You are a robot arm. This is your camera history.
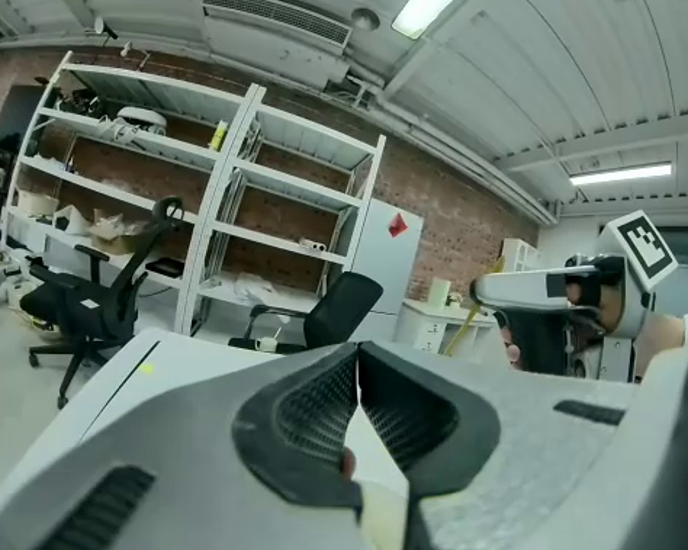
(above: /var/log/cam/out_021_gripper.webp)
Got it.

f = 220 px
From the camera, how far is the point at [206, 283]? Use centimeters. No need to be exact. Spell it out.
One hundred thirty-six centimetres.
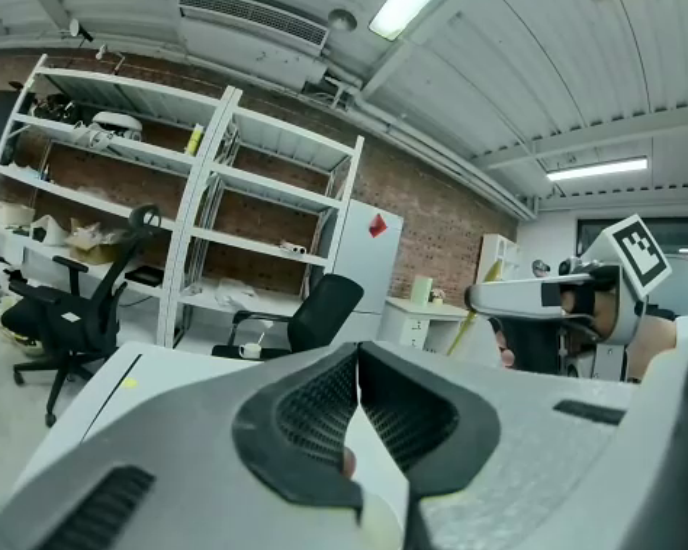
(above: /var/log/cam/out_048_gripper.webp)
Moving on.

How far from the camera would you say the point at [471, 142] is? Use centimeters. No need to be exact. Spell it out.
Two hundred thirty-one centimetres.
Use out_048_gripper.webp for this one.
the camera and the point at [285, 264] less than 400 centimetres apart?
Yes.
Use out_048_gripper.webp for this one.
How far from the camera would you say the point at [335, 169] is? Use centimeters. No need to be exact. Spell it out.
One hundred ninety-four centimetres.
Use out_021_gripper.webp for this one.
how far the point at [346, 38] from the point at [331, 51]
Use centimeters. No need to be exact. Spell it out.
Twenty-one centimetres.
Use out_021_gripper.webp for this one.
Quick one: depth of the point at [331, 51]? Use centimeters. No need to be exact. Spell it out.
One hundred twenty-five centimetres.
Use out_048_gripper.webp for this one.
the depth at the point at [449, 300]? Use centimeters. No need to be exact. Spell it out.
Three hundred nine centimetres.
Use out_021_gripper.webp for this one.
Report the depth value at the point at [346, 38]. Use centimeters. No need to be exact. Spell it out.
One hundred nine centimetres.
